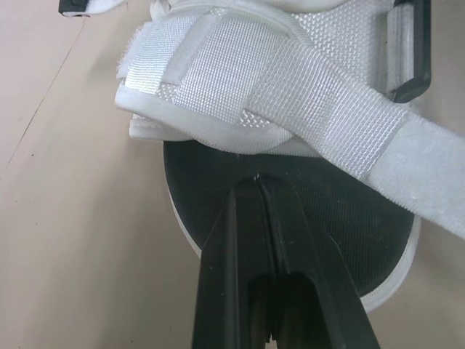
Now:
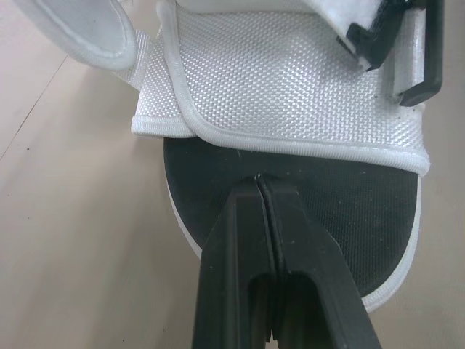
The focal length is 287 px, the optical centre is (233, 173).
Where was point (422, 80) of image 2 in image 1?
moved
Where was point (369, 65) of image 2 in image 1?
moved
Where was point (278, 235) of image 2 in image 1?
on the gripper
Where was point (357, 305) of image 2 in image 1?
on the gripper
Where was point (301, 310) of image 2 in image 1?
on the gripper
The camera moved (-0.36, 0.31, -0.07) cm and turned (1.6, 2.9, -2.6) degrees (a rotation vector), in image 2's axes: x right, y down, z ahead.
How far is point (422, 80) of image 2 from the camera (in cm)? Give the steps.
Same point in image 1: it moved, so can't triangulate
Depth by eye ≈ 7.8 cm
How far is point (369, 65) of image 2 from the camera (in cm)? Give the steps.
Same point in image 1: it moved, so can't triangulate
Depth by eye ≈ 8.7 cm
